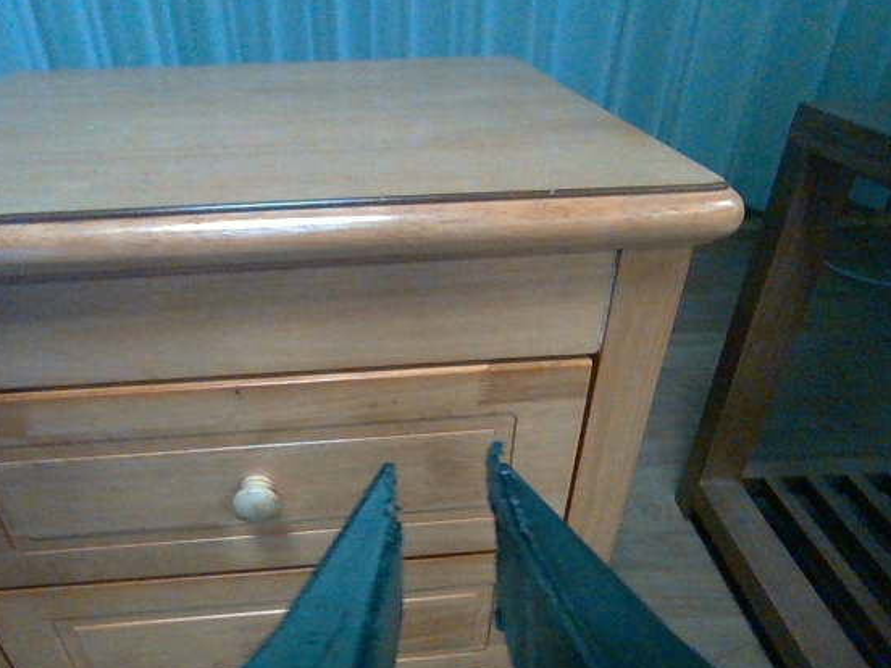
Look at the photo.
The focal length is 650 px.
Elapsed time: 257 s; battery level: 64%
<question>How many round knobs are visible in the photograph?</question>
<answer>One knob</answer>
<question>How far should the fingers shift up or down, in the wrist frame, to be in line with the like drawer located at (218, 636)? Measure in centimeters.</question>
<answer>Down 32.7 centimeters.</answer>
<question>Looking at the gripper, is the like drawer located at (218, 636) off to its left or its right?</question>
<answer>Left.</answer>
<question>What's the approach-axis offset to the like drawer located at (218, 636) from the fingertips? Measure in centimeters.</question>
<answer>19.8 centimeters.</answer>
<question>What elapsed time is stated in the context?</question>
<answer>The stated elapsed time is 257 s.</answer>
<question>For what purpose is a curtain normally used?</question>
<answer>Blocking light and providing privacy</answer>
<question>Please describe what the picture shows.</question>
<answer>The picture shows a light wooden cabinet with drawers and a flat top, with a blue curtain behind it, a dark wooden slatted piece of furniture to the right, and two gripper fingers in the foreground.</answer>
